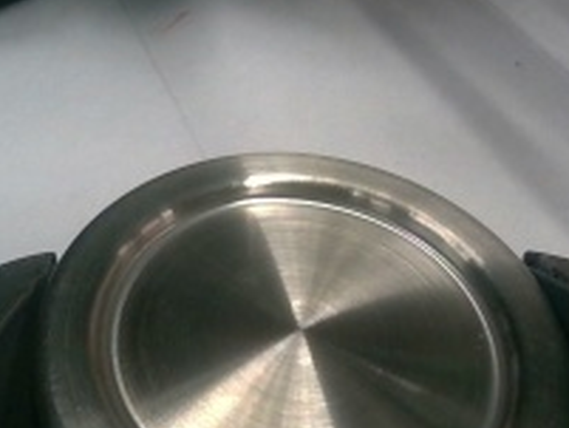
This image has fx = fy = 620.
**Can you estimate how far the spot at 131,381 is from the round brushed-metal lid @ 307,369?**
~2.1 cm

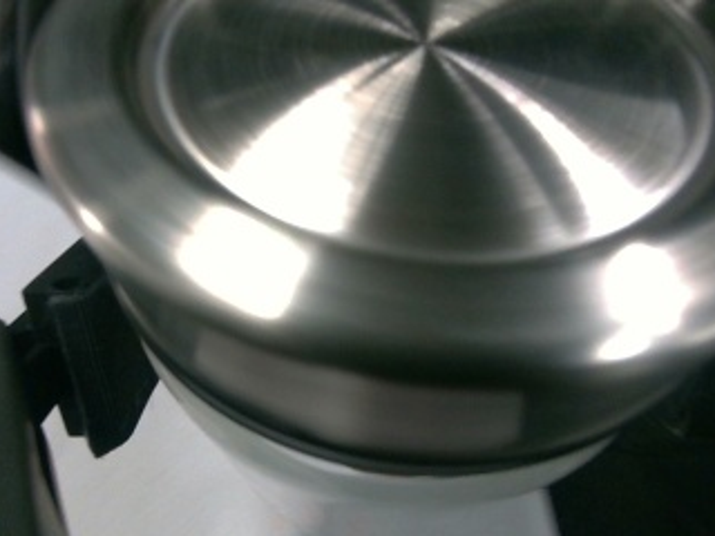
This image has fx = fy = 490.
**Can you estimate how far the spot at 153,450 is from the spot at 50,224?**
~14.5 cm

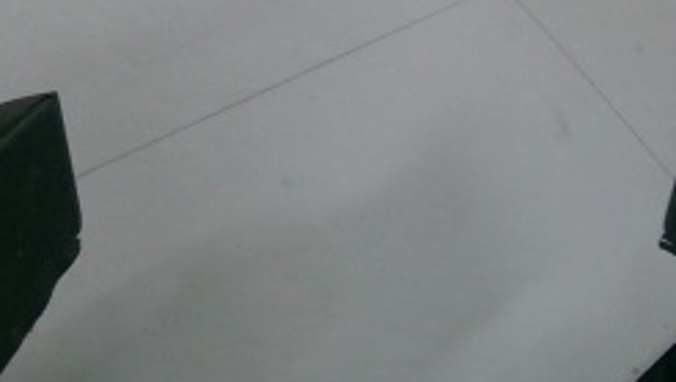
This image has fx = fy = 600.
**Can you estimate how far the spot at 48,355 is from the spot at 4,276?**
~5.5 cm

